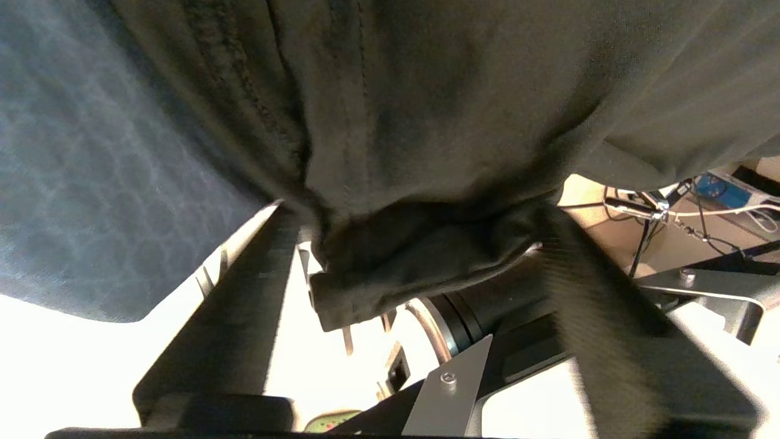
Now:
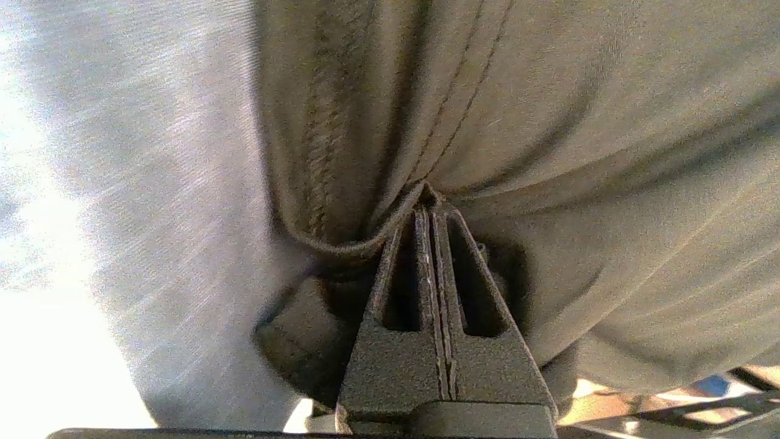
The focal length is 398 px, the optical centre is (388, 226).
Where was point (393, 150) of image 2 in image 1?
out of view
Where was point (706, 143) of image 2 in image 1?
out of view
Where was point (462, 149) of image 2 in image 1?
out of view
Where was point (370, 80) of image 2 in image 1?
out of view
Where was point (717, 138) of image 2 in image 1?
out of view
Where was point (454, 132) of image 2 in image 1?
out of view
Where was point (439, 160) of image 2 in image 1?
out of view
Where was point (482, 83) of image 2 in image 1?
out of view
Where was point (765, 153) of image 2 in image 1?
out of view
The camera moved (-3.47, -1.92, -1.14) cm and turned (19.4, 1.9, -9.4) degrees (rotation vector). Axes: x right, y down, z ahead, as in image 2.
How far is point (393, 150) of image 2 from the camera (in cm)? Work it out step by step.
In image 1: out of view, so can't triangulate
Depth ≈ 12.6 cm
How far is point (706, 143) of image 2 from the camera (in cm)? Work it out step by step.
In image 1: out of view, so can't triangulate
Depth ≈ 15.2 cm
